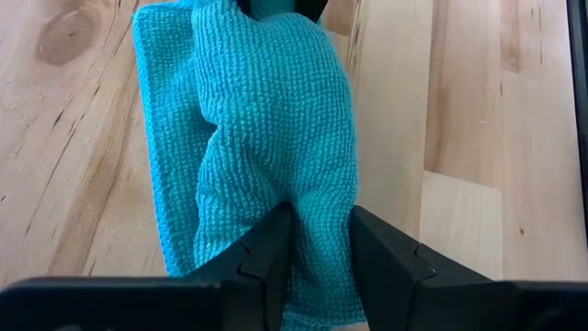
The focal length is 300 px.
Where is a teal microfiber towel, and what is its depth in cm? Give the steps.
Position in the image: (245, 97)
Edges: (151, 177), (355, 152)
Apparent span = sqrt((355 - 151)^2 + (177 - 152)^2) = 206 px
Real span: about 6.9 cm
Distance from the camera = focal length * real span / apparent span = 300 * 6.9 / 206 = 10.0 cm
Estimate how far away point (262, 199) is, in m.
0.095
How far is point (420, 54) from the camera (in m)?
0.141
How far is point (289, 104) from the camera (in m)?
0.098
